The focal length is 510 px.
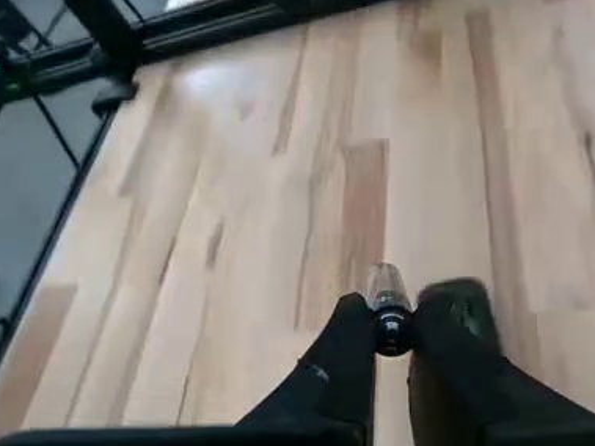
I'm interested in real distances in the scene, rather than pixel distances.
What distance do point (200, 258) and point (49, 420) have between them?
0.157 m

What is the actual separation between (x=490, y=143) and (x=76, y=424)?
14.07 inches

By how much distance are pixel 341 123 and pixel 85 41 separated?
1.374 feet

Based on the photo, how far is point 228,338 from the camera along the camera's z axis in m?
0.357

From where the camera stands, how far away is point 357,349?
3.04 inches

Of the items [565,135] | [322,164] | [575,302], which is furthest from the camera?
[322,164]

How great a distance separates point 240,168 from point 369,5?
0.227m

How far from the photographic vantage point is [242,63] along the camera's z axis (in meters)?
0.558

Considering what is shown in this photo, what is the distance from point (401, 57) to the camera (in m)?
0.458

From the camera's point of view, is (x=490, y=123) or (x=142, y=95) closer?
(x=490, y=123)

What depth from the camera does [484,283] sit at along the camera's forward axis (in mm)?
303

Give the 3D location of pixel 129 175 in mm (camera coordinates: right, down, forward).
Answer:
(-165, -47, 518)

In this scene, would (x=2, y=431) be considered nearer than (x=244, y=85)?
Yes

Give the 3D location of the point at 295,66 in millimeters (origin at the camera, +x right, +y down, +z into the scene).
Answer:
(0, -157, 515)

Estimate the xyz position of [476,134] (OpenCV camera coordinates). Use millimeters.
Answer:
(134, -67, 372)

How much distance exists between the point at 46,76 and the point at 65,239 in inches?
11.88

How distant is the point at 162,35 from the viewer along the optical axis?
0.632 m

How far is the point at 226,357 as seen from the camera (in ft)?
1.143

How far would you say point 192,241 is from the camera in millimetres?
428

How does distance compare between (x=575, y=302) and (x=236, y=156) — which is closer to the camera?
(x=575, y=302)

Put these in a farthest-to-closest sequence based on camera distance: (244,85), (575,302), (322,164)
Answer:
(244,85), (322,164), (575,302)

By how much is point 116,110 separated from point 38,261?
0.202 meters

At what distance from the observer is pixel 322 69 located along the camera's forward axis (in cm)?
49.4
